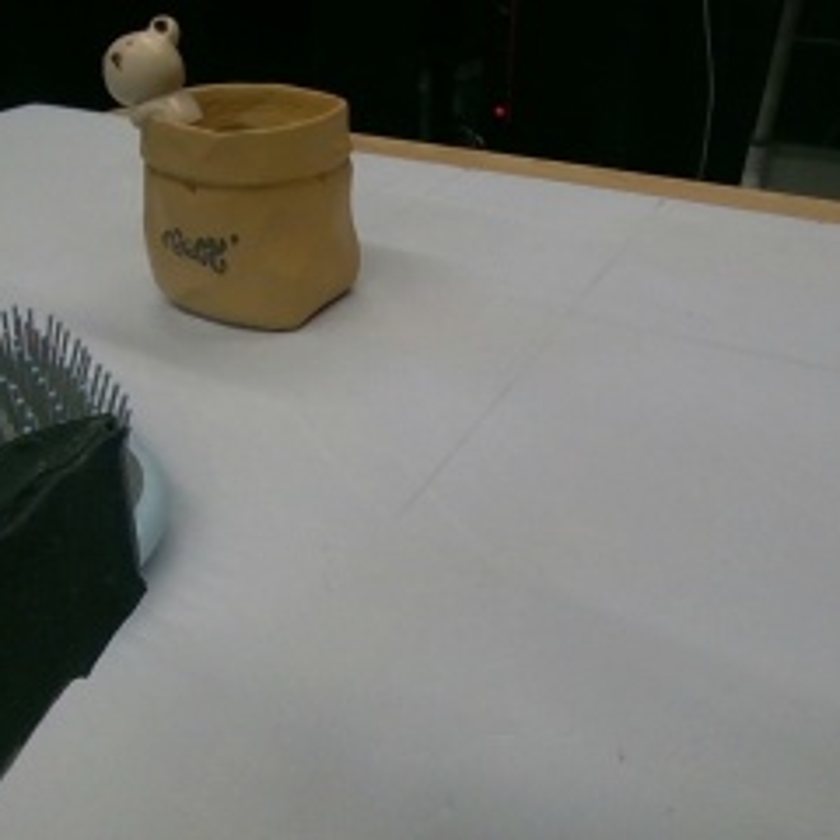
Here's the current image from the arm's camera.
To grasp the pot, the gripper must open about 7.8 centimetres.
